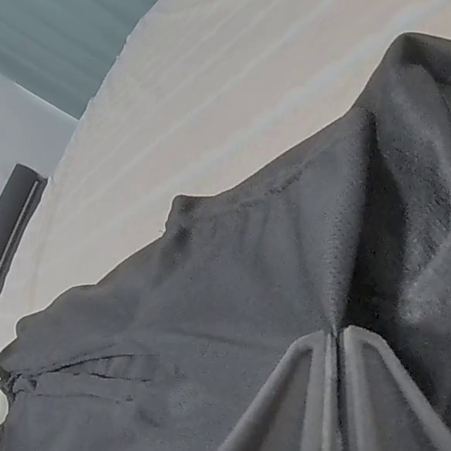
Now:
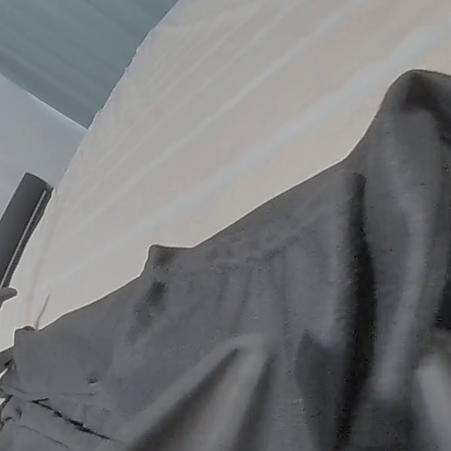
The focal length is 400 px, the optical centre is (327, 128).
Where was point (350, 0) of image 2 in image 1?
out of view
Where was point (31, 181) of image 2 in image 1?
[22, 172]
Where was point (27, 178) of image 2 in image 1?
[18, 169]
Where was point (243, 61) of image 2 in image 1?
[244, 41]
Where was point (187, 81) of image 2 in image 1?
[187, 63]
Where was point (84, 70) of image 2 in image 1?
[73, 60]
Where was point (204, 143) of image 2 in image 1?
[211, 116]
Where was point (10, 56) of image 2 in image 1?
out of view
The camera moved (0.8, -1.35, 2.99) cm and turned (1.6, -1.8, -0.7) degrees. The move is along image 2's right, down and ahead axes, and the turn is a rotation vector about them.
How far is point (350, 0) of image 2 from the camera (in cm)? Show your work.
Match in image 1: out of view, so can't triangulate
Depth by eye ≈ 24.7 cm
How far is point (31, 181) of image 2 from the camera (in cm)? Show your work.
Match in image 1: (22, 172)
Lens distortion: too large to triangulate
Depth by eye ≈ 194.0 cm
